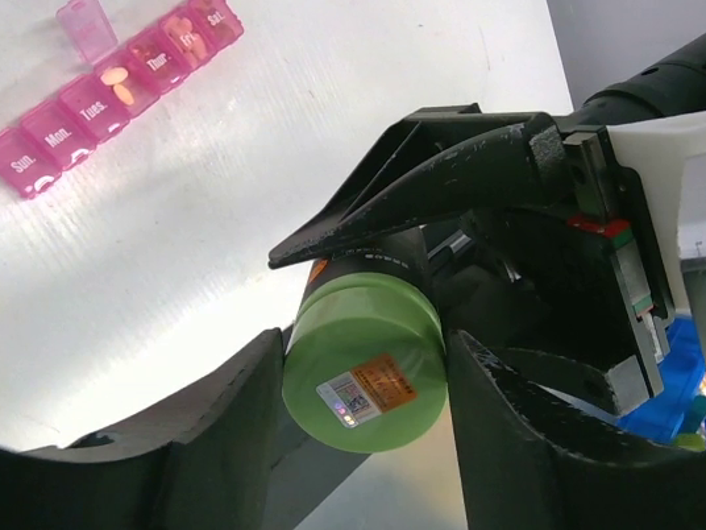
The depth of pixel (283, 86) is 44 cm.
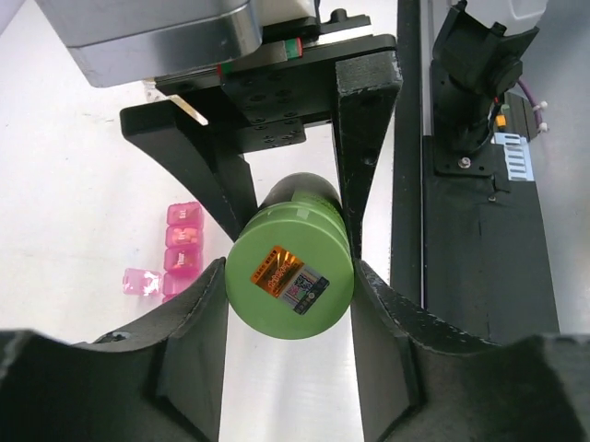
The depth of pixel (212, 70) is 13 cm.
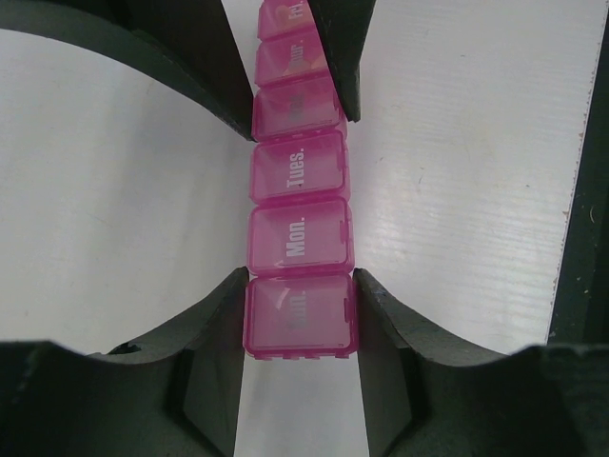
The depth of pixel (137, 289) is 23 cm.
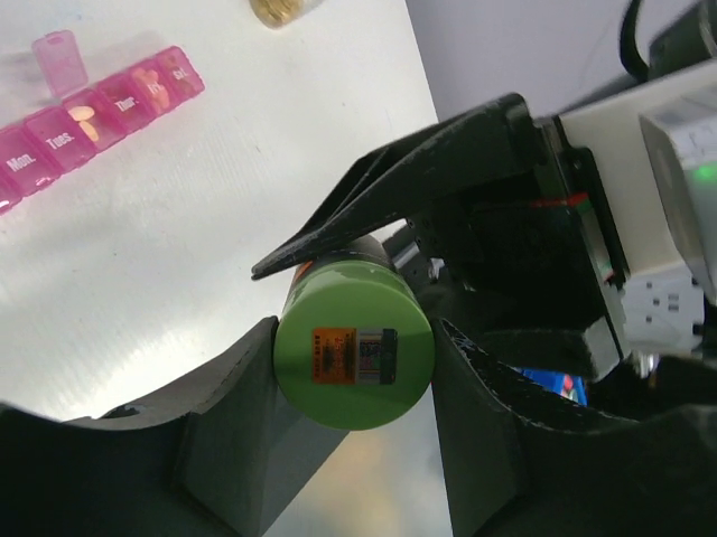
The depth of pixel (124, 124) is 33 cm.
